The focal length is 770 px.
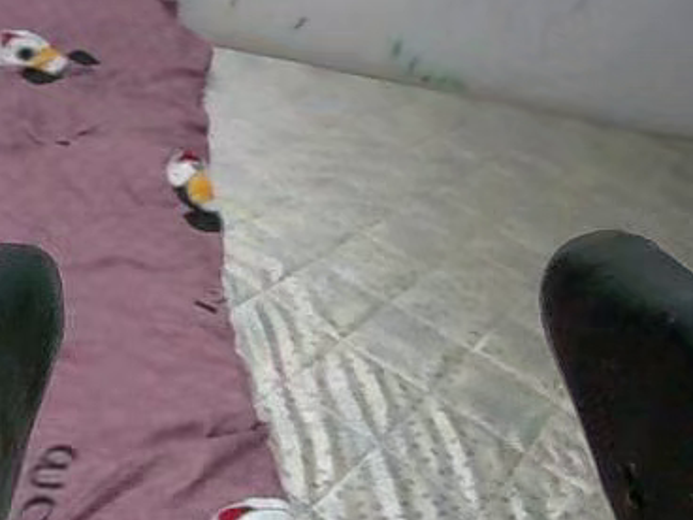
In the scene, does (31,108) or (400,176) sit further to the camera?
(400,176)

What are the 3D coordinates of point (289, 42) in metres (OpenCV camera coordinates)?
(-0.097, -0.361, 1.266)

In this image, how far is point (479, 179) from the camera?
3.613 ft

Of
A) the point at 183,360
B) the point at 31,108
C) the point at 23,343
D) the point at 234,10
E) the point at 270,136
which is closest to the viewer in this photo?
the point at 23,343

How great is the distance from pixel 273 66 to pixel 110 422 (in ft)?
2.707

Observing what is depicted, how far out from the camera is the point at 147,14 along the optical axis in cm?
102.3

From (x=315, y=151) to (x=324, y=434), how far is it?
0.494 meters

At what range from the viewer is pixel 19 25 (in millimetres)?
913

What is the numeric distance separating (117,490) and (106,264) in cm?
24.0

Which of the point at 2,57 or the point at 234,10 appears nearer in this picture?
the point at 2,57

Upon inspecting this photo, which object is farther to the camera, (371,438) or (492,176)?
(492,176)

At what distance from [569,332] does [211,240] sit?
0.674m

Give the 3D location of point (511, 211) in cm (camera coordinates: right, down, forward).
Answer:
(21.4, -6.4, 104.5)

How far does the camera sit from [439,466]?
61.9 centimetres

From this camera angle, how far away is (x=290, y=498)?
545 millimetres

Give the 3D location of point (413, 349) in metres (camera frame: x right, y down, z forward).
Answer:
(0.060, 0.083, 0.733)

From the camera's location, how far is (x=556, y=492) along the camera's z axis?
640mm

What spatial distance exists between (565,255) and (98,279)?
1.927 ft

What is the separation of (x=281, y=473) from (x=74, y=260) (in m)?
0.258

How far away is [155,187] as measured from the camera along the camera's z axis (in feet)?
2.513

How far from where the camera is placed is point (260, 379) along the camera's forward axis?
0.633m

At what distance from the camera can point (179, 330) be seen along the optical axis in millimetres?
613

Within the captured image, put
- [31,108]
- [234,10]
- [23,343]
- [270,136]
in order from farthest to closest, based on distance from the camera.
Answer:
[234,10] > [270,136] > [31,108] > [23,343]
